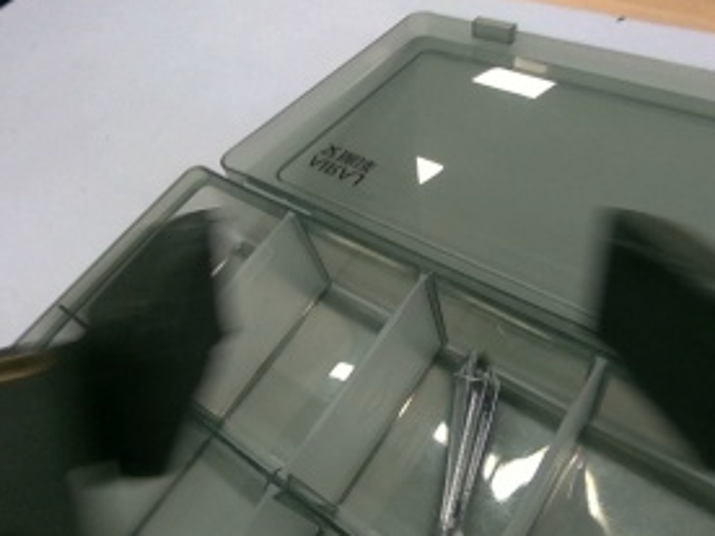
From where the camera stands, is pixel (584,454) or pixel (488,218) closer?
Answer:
pixel (584,454)
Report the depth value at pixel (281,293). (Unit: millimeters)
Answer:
183
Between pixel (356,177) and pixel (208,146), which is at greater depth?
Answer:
pixel (208,146)
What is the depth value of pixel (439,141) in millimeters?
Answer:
225
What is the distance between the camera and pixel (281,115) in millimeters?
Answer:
252
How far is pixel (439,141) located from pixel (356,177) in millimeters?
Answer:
37
